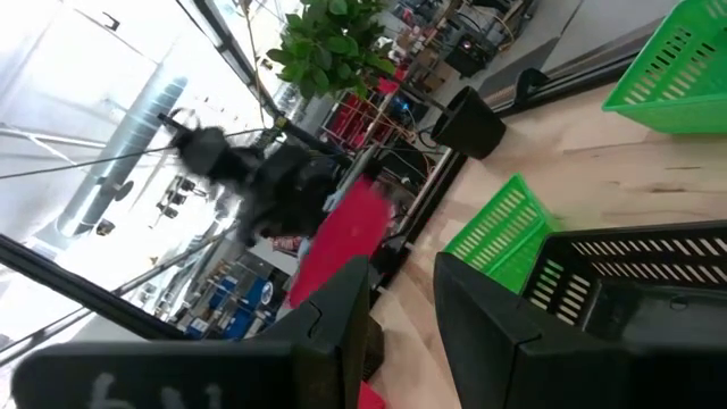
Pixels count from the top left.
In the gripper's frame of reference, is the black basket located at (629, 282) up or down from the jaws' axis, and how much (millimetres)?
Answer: You'd move 88 millimetres down.
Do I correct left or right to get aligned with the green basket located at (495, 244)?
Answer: For the green basket located at (495, 244), it's right.
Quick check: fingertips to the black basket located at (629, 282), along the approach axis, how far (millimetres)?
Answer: Approximately 132 millimetres.
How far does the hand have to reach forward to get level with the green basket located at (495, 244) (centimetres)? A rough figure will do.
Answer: 28 centimetres more.
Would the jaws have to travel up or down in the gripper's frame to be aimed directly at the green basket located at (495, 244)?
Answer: Move down.
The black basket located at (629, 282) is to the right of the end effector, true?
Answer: Yes.
